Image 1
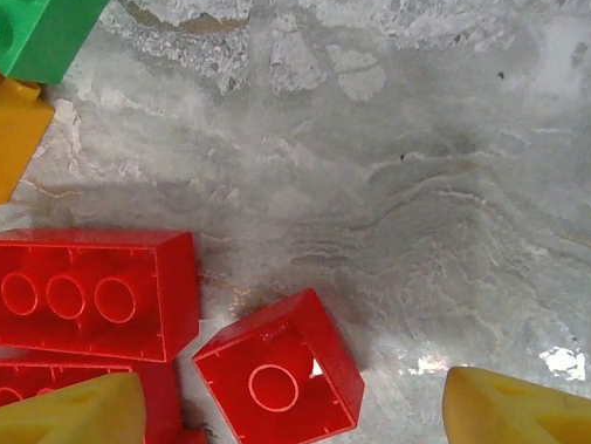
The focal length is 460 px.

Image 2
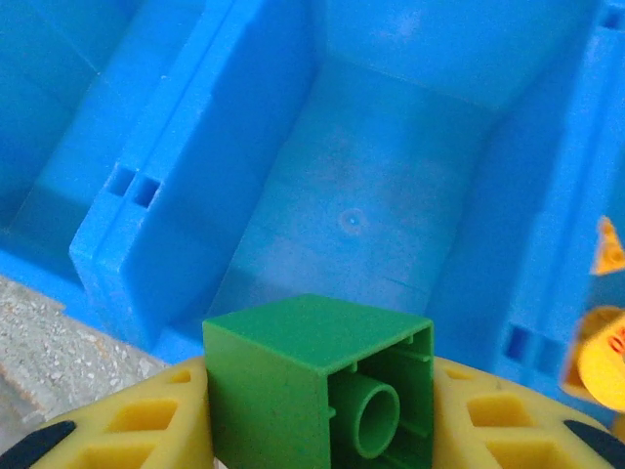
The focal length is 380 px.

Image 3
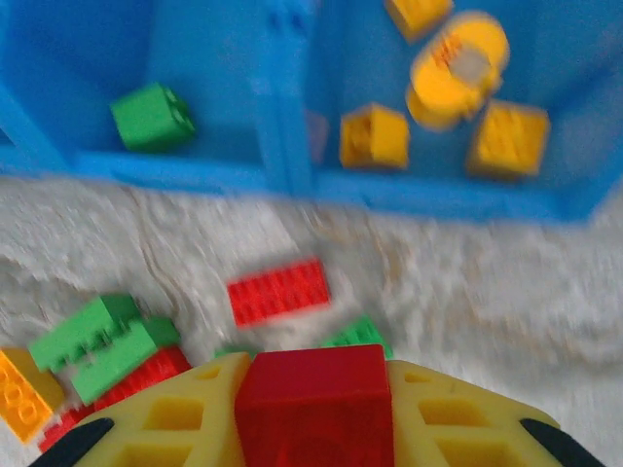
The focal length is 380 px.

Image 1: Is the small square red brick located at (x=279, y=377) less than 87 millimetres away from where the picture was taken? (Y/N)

N.

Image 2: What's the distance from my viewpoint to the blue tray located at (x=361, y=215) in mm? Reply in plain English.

It's roughly 250 millimetres from the lens.

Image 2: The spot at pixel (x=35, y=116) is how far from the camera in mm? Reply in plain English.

Depth: 240 millimetres.

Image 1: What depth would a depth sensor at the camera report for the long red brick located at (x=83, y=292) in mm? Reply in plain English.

It's about 122 millimetres away.

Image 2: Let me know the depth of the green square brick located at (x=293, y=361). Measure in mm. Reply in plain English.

I'd say 66 millimetres.

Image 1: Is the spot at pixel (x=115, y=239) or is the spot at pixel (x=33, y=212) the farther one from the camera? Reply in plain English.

The spot at pixel (x=33, y=212) sits farther back.

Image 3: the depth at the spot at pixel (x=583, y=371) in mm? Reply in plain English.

Around 231 millimetres.

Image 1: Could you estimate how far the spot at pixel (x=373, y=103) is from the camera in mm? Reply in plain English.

Estimated at 117 millimetres.

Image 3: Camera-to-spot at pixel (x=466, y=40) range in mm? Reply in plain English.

224 millimetres or so.

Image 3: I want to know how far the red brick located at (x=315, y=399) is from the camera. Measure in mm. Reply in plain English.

Depth: 65 millimetres.

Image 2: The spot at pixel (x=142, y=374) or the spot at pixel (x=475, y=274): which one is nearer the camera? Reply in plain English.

Looks like the spot at pixel (x=475, y=274).

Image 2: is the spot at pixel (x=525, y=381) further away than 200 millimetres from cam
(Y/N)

N.

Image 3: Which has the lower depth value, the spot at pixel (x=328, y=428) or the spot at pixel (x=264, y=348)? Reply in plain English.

The closer one is the spot at pixel (x=328, y=428).

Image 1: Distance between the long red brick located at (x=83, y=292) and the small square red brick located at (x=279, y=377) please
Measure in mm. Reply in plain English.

I get 57 millimetres.

